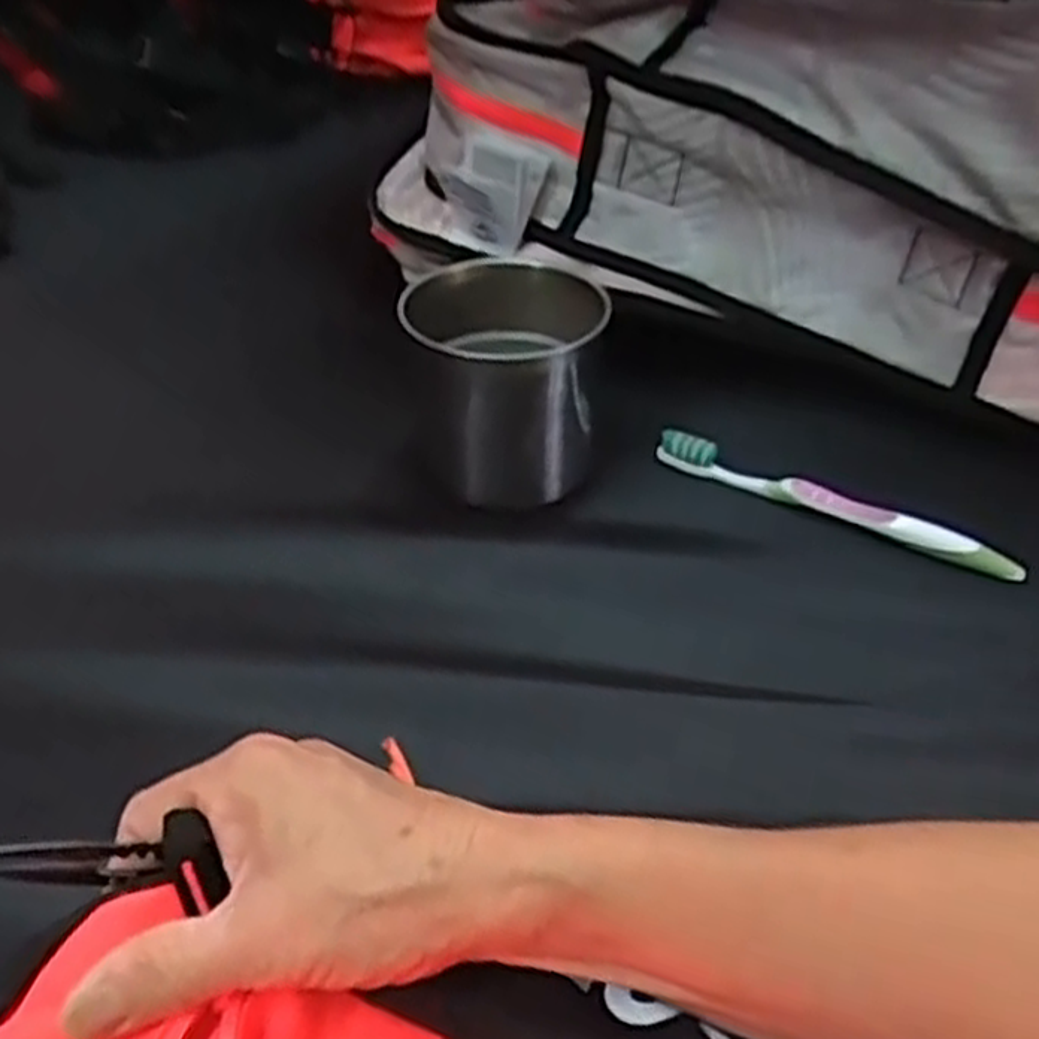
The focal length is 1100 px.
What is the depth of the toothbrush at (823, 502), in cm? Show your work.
Edges: (658, 443), (1023, 568)
Physical size parallel to the image plane ~ 19.4 cm
Size in pixels = sqrt((1023 - 658)**2 + (568 - 443)**2) = 386 px
Depth = focal length * physical size / size in pixels = 1100 * 19.4 / 386 = 55.3 cm
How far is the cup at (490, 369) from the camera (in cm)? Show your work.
Edges: (502, 259), (502, 509)
Physical size parallel to the image plane ~ 12.9 cm
Size in pixels = 509 - 259 = 250 px
Depth = focal length * physical size / size in pixels = 1100 * 12.9 / 250 = 56.8 cm
